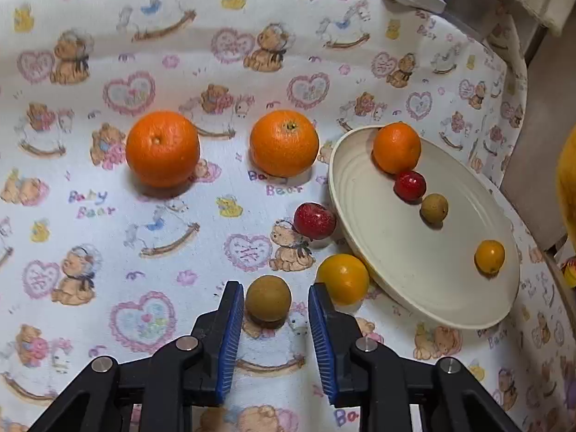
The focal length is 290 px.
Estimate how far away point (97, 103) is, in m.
0.15
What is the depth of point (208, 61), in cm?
16.3
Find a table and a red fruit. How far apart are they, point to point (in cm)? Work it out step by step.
Table: at (43, 232), depth: about 14.1 cm
Red fruit: at (314, 221), depth: about 16.8 cm
Difference in the image plane: about 17.4 cm
Depth difference = 16.8 - 14.1 = 2.7 cm
Total distance = sqrt(difference in the image plane^2 + depth difference^2) = sqrt(17.4^2 + 2.7^2) = 17.6 cm
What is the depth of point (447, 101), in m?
0.25
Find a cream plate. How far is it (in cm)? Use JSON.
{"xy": [390, 241], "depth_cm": 19.2}
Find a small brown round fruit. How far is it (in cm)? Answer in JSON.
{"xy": [268, 297], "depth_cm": 13.2}
